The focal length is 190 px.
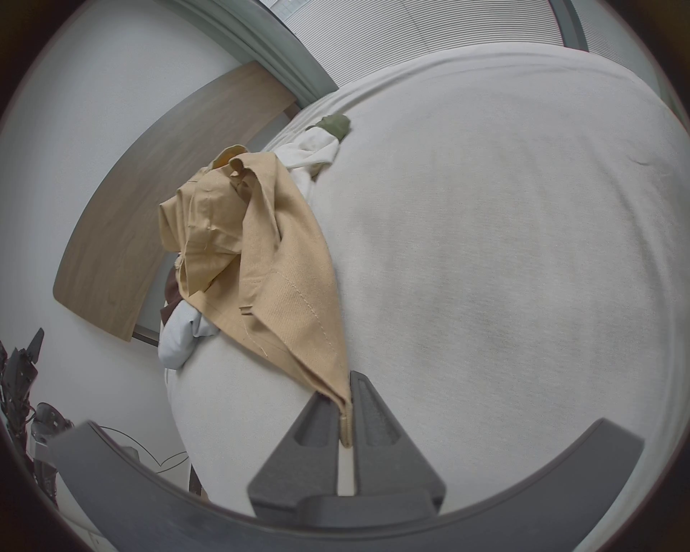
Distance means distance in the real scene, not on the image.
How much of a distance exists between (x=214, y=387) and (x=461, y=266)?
0.267 meters

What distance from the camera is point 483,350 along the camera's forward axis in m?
0.071

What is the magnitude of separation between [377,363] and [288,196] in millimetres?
130

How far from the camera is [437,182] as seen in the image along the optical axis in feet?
0.419

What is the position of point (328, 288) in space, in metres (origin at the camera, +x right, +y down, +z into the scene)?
(-0.009, 0.006, 0.105)

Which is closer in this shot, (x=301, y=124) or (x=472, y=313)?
(x=472, y=313)

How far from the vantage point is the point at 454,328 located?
3.28 inches

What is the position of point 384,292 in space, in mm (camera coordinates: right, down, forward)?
(25, 10, 115)

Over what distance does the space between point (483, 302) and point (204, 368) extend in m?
0.305

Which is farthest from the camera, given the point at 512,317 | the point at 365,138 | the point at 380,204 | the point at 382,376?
the point at 365,138

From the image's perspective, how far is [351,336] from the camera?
11.3cm

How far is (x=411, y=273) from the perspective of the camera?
0.361 feet

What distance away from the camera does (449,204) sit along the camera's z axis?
114mm

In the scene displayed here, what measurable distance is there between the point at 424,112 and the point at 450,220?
0.200m

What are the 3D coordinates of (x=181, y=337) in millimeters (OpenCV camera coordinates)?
(-239, 89, 211)

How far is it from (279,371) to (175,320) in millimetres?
238

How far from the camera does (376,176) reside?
0.172 meters

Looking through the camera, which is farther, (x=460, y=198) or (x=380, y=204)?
(x=380, y=204)

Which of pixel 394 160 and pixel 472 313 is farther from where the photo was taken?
pixel 394 160

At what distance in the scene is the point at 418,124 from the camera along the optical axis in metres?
0.177

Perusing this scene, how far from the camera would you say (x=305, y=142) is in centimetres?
24.2

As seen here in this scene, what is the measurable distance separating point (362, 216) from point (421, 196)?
0.051m

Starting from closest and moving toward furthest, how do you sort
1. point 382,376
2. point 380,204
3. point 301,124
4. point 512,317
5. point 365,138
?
1. point 512,317
2. point 382,376
3. point 380,204
4. point 365,138
5. point 301,124
